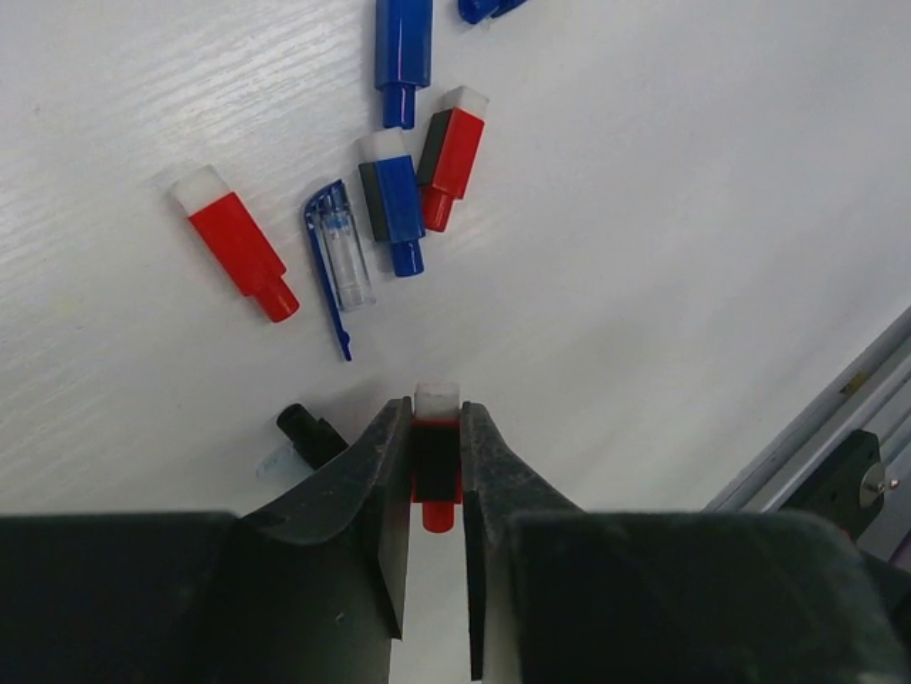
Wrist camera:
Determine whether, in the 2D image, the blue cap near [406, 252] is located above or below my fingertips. above
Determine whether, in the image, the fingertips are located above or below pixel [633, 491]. above
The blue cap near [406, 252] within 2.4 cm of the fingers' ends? no
